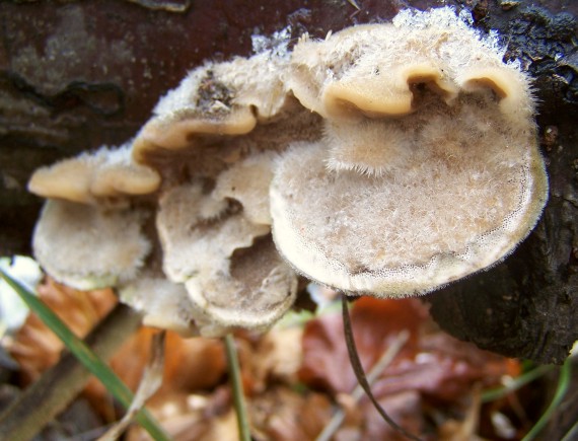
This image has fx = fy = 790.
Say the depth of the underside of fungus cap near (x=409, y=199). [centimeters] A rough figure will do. 15cm.
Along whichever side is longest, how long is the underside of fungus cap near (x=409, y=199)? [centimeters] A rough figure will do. 5cm.
